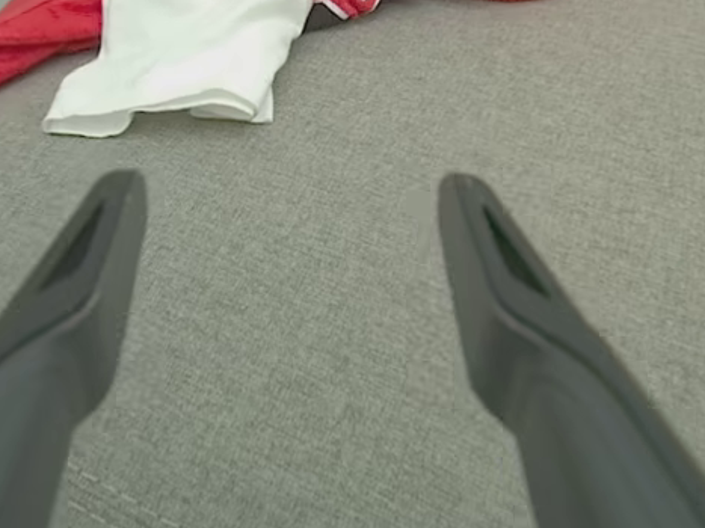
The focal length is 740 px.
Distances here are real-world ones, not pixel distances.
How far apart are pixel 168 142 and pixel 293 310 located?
8.6 cm

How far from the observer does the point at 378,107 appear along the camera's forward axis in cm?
28.7

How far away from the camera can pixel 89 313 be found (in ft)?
0.26

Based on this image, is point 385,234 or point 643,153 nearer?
point 385,234

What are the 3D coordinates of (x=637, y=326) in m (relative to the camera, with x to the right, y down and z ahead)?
(0.083, 0.017, 0.233)

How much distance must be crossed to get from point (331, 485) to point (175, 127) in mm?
142

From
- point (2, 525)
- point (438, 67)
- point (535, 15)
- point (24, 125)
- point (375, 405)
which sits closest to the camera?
point (2, 525)

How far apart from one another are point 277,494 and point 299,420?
0.02m

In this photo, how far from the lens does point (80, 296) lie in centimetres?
7.8

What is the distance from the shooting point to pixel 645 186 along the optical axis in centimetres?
26.9

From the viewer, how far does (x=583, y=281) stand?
241mm

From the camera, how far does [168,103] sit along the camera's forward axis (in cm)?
25.6

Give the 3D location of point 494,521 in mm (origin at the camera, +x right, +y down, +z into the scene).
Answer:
(35, 63, 199)

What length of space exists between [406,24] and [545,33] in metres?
0.06

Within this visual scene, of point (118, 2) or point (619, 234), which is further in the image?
point (118, 2)

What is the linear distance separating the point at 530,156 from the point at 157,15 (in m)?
0.16

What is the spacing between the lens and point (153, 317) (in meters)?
0.22

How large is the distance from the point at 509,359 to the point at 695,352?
0.16 metres

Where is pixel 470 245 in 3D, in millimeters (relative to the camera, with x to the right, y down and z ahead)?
(15, -3, 96)

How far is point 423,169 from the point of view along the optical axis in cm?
26.6

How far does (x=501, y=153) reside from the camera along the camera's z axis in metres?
0.28

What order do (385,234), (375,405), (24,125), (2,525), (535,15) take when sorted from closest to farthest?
(2,525)
(375,405)
(385,234)
(24,125)
(535,15)

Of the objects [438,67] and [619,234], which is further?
[438,67]
